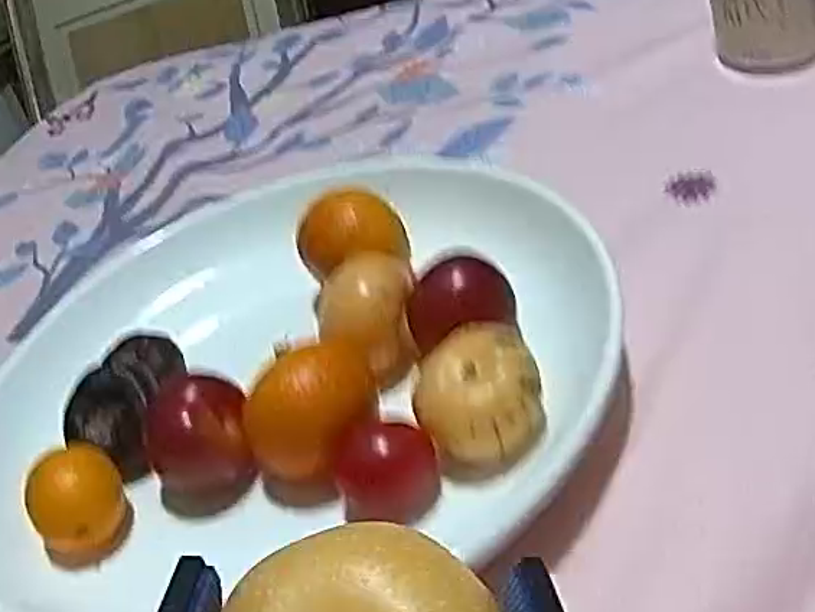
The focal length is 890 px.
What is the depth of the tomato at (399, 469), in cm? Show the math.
Physical span ≈ 3.2 cm
Edge pixels: (333, 466), (438, 472)
Apparent span = √((438 − 333)² + (472 − 466)²) = 105 px
Distance = focal length × physical span / apparent span = 890 × 3.2 / 105 = 27.1 cm
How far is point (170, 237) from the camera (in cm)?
41.5
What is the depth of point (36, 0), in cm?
155.4
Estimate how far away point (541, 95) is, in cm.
49.2
